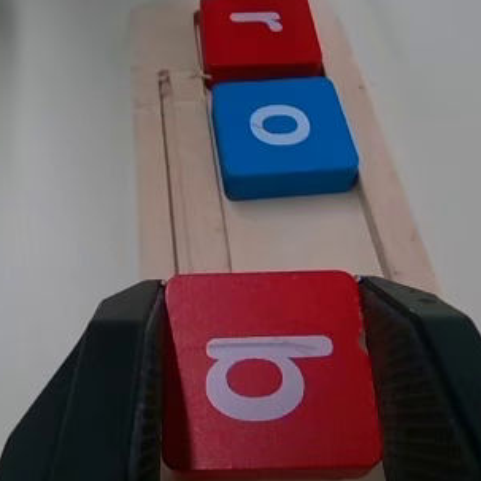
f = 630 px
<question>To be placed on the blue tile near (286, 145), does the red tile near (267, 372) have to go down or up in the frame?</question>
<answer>up</answer>
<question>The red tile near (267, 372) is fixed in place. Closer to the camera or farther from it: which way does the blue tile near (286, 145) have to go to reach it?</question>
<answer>closer</answer>
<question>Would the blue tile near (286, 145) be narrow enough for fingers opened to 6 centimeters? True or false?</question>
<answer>true</answer>
